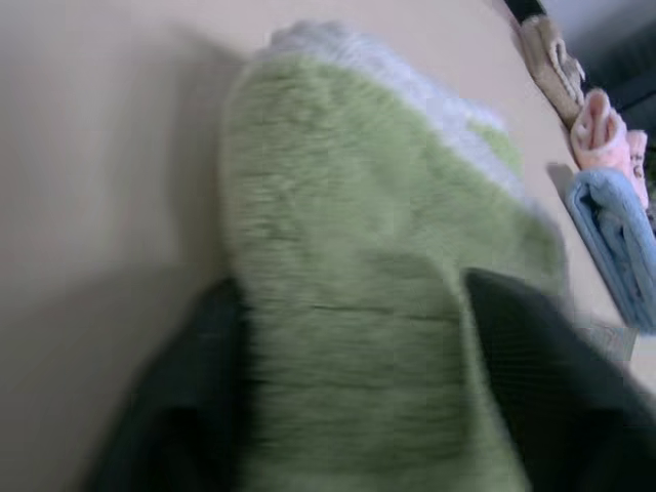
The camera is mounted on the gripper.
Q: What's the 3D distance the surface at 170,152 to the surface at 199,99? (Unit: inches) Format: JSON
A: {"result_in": 0.6}
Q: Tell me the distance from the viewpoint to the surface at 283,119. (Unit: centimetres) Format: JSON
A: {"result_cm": 8.7}
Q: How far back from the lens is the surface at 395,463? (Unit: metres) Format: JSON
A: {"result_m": 0.077}
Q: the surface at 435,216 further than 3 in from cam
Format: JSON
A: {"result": true}
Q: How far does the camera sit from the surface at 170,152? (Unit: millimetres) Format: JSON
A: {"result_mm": 92}
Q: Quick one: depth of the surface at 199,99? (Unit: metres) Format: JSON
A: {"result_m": 0.098}
